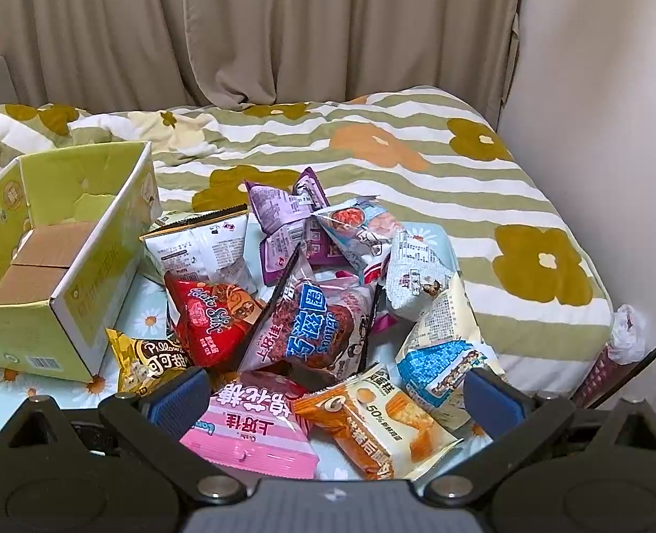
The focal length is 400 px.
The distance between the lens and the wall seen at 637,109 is 733 millimetres.
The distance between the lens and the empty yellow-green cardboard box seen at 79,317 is 327 millimetres.
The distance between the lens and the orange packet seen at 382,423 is 296 millimetres.
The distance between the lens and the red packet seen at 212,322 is 335 millimetres.
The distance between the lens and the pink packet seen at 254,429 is 285 millimetres.
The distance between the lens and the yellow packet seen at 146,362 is 315 millimetres.
